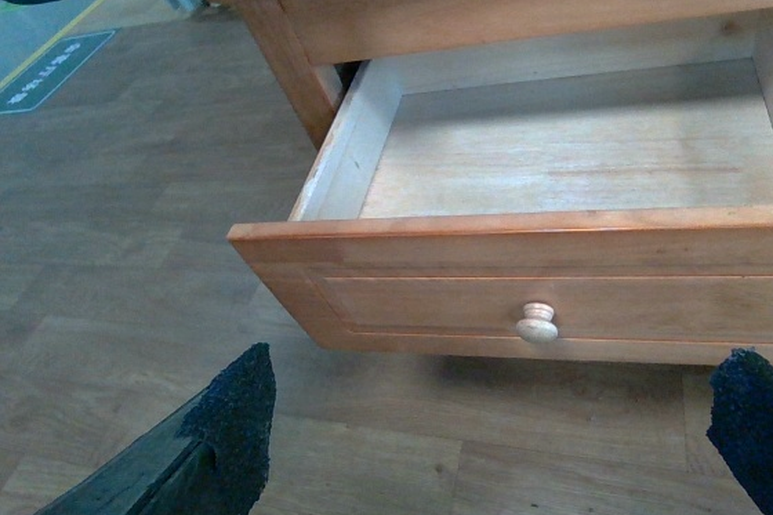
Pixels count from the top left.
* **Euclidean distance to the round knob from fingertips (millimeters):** 220
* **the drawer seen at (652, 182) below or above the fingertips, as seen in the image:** above
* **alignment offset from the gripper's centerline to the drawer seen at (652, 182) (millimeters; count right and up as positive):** (148, -100)
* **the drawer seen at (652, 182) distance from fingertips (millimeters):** 351
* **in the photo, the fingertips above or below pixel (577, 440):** above
